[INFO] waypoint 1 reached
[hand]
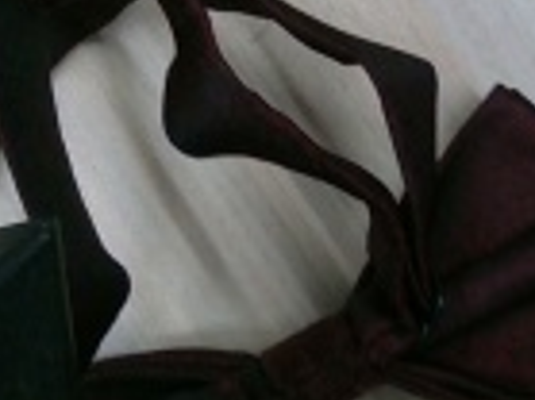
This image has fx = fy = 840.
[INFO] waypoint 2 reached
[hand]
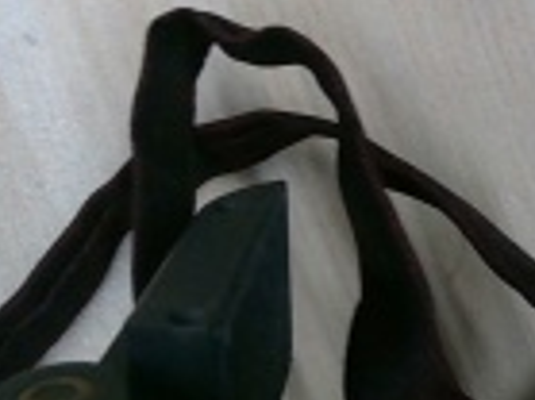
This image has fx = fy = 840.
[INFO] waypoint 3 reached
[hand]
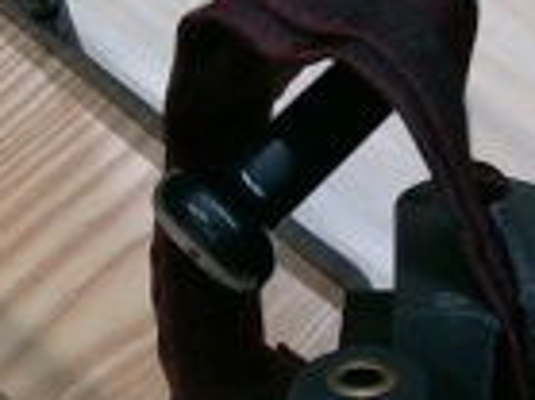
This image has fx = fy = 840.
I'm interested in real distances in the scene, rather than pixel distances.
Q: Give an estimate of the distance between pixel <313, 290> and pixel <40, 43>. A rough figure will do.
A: Around 126 millimetres
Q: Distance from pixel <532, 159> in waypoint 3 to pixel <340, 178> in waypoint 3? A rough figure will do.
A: Around 71 millimetres
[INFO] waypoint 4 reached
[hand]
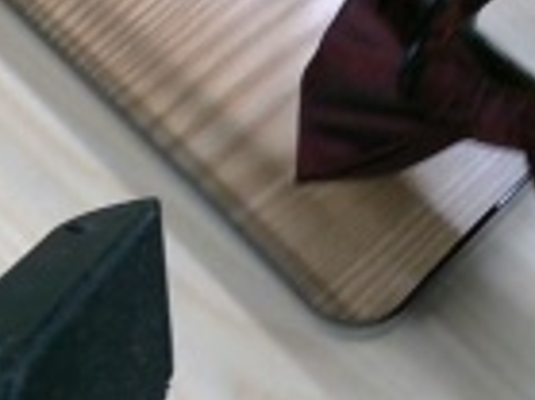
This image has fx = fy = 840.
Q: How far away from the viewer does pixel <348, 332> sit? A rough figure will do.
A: Around 260 millimetres
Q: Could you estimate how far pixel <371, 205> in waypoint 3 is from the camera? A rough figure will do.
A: Around 284 millimetres
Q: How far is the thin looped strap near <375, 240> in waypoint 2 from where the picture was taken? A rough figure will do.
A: Around 128 millimetres
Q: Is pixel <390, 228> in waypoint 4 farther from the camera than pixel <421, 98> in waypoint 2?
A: Yep
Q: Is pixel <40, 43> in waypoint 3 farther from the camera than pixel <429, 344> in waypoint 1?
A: Yep
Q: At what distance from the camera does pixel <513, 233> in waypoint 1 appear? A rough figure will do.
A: Around 138 millimetres
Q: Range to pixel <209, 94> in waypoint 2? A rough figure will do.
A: Around 133 millimetres
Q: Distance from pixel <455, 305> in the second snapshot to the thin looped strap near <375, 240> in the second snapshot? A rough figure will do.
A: Around 19 millimetres
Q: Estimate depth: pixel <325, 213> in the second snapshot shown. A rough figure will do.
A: Around 133 millimetres
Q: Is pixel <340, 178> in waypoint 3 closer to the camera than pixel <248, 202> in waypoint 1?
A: Nope
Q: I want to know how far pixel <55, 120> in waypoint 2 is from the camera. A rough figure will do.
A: Around 135 millimetres
